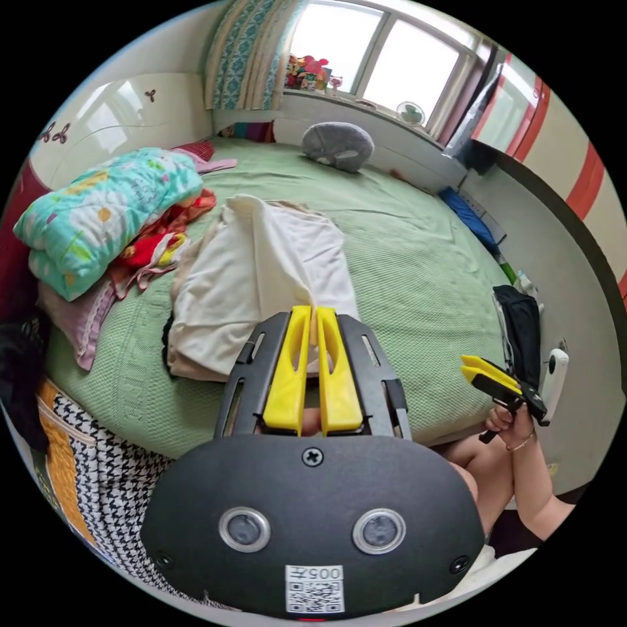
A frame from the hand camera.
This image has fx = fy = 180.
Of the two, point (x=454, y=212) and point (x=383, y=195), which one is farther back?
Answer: I think point (x=454, y=212).
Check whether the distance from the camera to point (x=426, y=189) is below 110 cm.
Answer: Nope
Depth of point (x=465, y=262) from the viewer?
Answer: 75.0 cm.
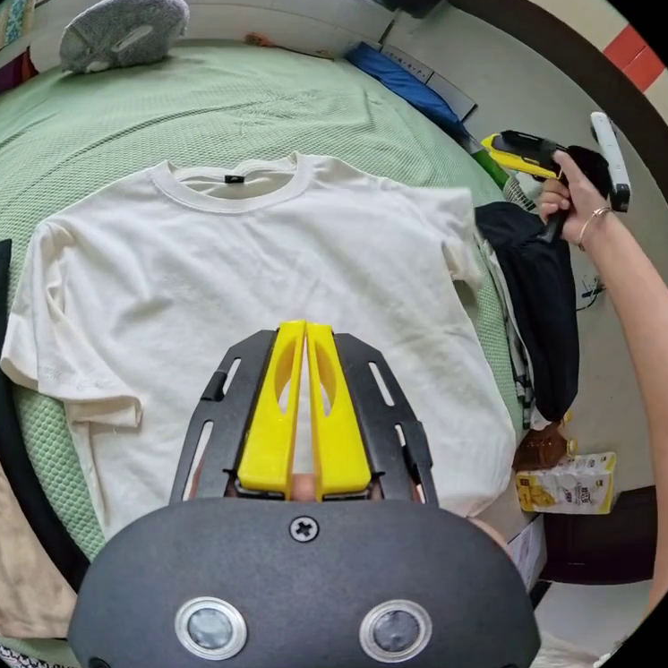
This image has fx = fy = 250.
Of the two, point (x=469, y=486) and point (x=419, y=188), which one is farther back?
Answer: I think point (x=419, y=188).
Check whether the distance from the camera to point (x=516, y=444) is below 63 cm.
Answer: Yep
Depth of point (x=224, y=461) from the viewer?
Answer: 6.1 cm.
